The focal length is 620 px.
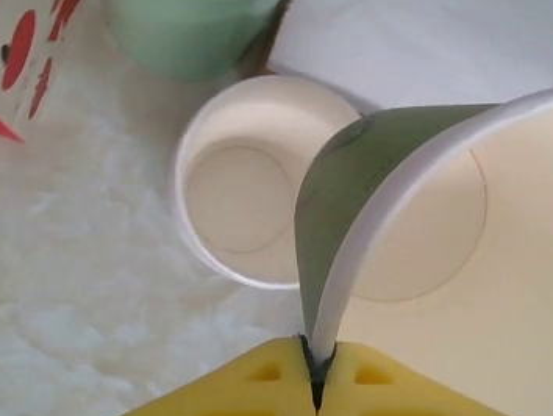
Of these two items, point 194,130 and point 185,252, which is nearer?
point 194,130

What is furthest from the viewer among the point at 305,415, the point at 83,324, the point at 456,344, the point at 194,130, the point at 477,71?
the point at 477,71

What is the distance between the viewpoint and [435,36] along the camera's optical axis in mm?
406

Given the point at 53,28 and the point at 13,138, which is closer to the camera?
the point at 53,28

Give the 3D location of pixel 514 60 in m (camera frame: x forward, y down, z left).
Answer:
(0.417, -0.104, -0.169)

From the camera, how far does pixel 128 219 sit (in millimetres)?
392

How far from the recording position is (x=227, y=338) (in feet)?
1.317

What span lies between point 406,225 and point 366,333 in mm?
33

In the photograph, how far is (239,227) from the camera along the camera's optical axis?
0.368m

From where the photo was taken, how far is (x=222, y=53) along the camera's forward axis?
36.5cm

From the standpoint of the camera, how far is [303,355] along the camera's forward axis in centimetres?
8.8

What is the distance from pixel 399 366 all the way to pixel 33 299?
0.336 meters

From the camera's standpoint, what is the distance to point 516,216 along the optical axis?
0.539ft

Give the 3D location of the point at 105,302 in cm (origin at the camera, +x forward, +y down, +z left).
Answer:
(38.6, 5.7, 10.3)

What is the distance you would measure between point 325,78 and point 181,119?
9.8cm

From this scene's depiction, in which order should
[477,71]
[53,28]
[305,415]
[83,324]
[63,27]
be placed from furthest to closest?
[477,71]
[83,324]
[63,27]
[53,28]
[305,415]

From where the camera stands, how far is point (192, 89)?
407 mm

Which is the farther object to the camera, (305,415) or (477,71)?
(477,71)

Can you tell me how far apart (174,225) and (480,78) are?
228 mm

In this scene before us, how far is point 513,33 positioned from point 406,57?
0.285 ft

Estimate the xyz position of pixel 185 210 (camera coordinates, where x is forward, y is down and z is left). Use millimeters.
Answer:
(251, 1, 36)

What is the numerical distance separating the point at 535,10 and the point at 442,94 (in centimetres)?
10.4

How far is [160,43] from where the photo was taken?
343 mm
